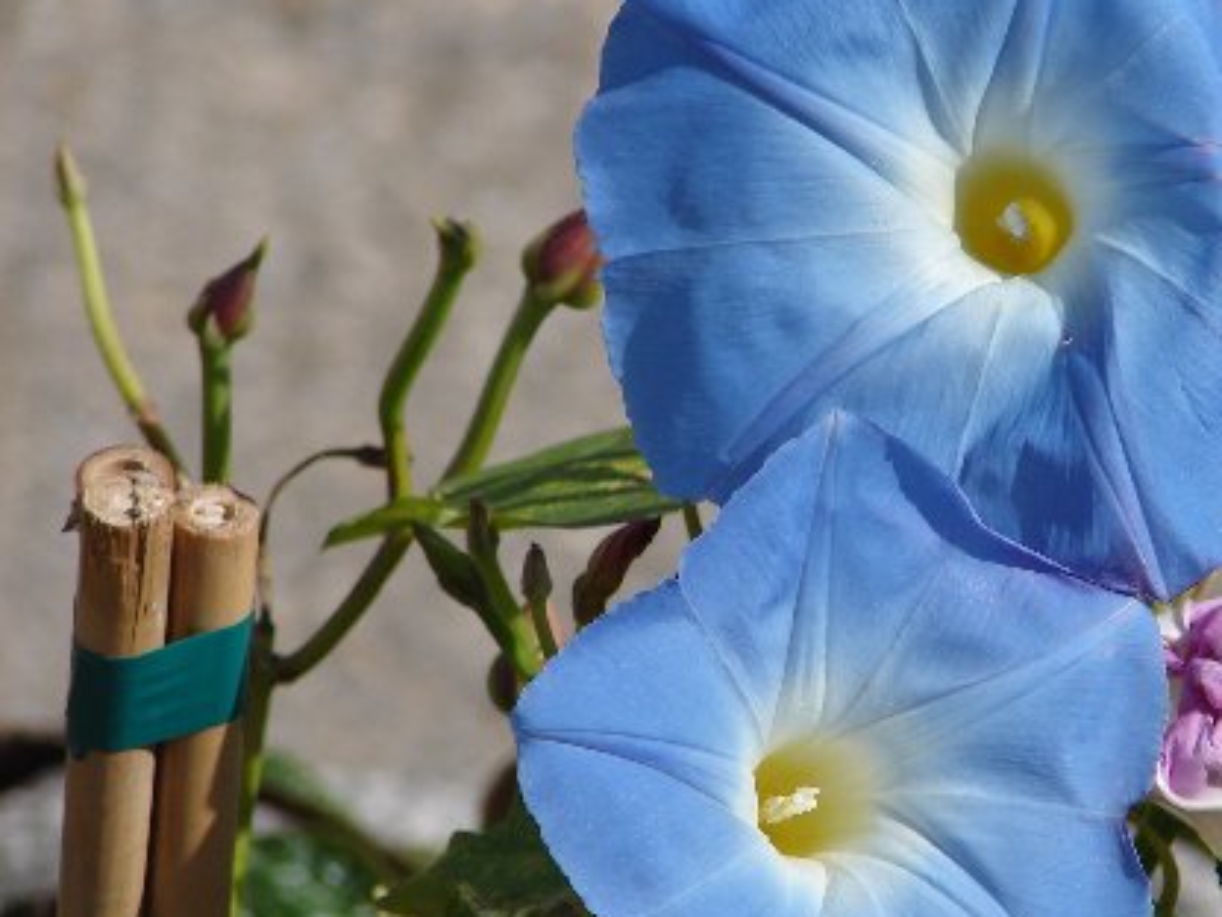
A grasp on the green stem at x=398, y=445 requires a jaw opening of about 0.004 m.
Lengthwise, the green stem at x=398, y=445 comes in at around 0.053 m.
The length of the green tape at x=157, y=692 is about 0.019 m.
